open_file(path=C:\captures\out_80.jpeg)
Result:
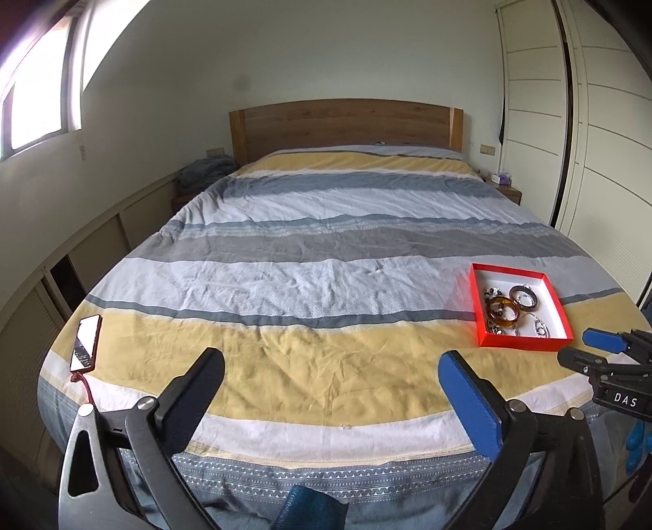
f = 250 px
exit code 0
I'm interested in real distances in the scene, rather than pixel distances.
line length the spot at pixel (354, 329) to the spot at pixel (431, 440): 8.5 inches.
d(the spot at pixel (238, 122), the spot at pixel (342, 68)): 35.8 inches.
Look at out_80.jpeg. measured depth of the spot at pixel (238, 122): 62.5 inches.
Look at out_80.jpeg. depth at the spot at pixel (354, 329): 16.0 inches.
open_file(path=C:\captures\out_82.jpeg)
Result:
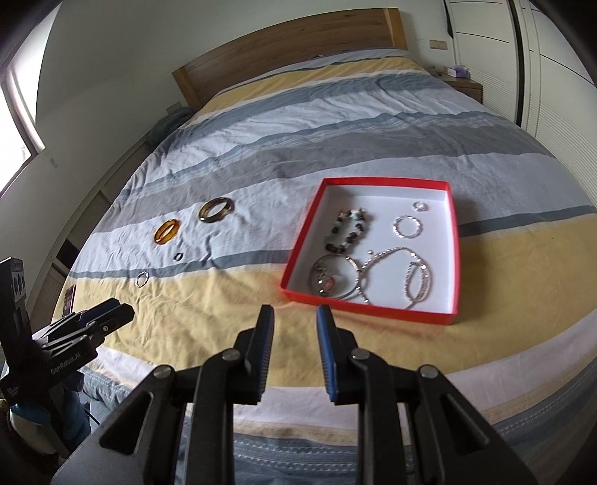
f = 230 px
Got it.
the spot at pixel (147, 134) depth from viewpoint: 62.2 inches.
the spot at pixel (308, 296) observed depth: 10.1 inches.
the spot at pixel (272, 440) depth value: 7.0 inches.
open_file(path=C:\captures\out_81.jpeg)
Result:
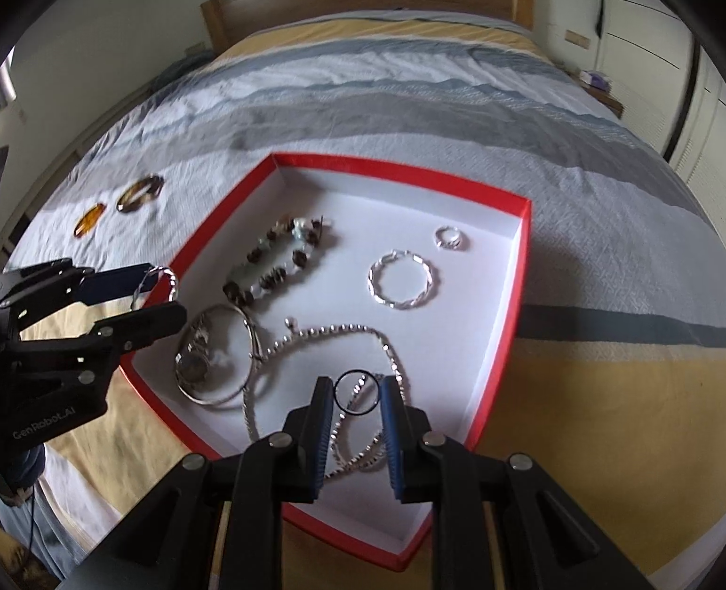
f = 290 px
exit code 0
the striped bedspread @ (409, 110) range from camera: 12.1 inches.
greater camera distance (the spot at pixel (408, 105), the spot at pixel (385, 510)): The spot at pixel (408, 105).
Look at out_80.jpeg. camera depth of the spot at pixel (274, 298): 18.6 inches.
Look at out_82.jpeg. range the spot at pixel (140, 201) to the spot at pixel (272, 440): 32.9 inches.
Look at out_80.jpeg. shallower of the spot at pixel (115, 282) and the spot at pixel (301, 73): The spot at pixel (115, 282).
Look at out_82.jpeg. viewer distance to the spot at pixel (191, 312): 12.5 inches.
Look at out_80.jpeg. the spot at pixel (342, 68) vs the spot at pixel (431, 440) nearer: The spot at pixel (431, 440).
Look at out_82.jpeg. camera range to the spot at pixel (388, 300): 10.0 inches.
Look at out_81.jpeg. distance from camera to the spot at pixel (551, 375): 5.2 inches.
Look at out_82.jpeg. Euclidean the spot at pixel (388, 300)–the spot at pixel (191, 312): 11.0 inches.
